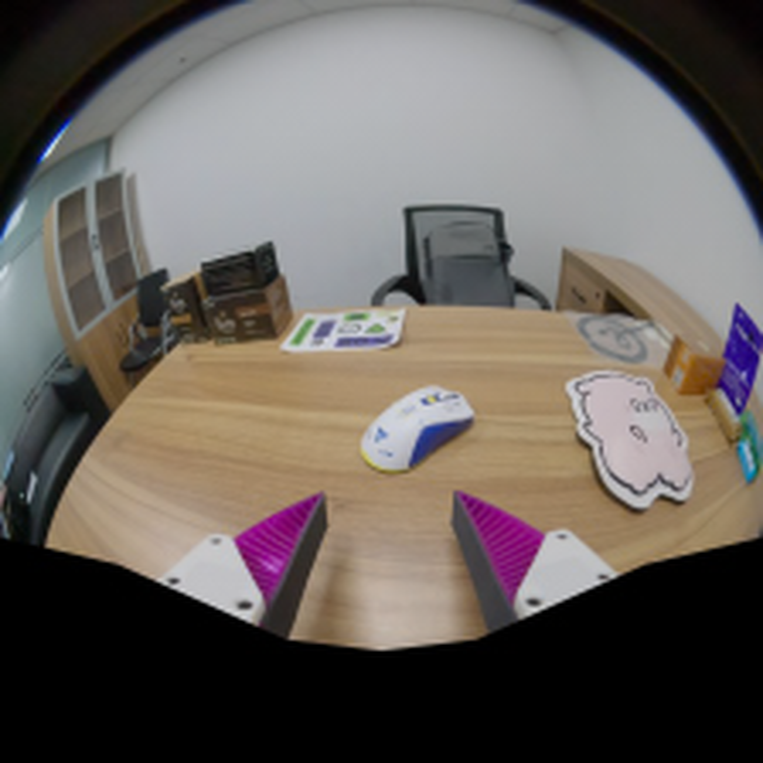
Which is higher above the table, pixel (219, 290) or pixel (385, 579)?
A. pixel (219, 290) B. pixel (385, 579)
A
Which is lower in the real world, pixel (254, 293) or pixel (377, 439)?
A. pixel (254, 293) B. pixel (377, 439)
B
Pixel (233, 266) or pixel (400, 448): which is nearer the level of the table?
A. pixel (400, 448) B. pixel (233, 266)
A
